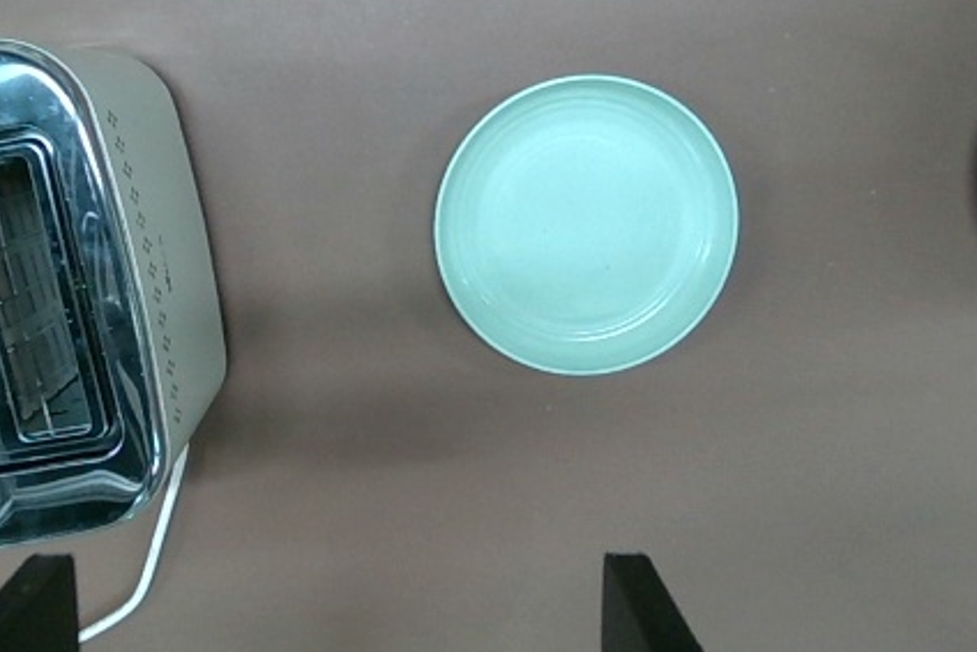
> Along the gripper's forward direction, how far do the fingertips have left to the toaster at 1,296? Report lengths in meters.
0.276 meters
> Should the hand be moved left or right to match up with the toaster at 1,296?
Left
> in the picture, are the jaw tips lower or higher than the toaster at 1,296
Lower
